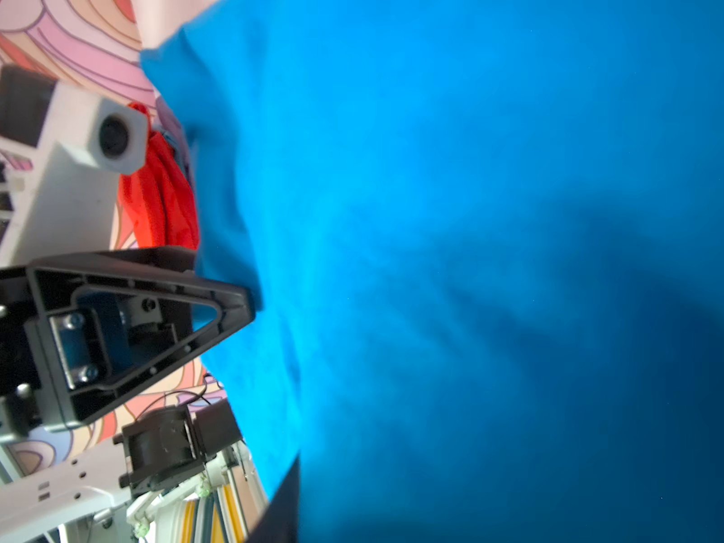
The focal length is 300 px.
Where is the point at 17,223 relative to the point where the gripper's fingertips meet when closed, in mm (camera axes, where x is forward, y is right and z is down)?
(51, -160, -71)

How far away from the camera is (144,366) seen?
0.145m

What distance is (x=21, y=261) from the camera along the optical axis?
0.492 feet

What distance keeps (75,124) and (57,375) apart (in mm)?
107

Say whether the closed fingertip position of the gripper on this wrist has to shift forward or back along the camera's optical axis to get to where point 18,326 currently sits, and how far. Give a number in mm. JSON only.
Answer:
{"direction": "forward", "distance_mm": 42}

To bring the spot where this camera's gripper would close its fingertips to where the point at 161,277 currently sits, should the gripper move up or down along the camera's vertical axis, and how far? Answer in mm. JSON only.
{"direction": "up", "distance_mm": 47}

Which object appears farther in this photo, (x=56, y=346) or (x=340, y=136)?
(x=56, y=346)

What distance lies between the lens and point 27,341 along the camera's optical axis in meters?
0.138

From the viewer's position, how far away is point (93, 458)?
0.370 meters

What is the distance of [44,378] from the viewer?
13.8 cm

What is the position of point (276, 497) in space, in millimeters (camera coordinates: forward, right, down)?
(68, -18, 46)

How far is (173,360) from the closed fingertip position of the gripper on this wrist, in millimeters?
107

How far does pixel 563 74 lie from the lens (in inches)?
1.63

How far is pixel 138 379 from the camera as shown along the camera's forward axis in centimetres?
14.7

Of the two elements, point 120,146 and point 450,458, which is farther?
point 120,146

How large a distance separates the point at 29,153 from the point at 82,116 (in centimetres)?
2.7

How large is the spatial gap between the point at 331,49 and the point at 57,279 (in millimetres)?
156

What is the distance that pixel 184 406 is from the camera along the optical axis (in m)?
0.436

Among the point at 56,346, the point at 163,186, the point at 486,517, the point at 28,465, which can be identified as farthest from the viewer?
the point at 28,465

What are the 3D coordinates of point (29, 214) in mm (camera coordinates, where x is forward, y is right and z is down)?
(146, -152, -25)

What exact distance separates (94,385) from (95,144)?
0.347 ft

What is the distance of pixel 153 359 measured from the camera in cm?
14.5

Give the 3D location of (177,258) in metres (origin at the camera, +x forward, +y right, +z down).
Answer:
(0.196, -0.115, -0.008)

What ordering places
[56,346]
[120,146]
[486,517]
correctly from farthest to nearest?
[120,146]
[56,346]
[486,517]

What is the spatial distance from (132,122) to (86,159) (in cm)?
3.1

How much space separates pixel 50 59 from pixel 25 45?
27mm

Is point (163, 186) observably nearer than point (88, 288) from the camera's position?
No
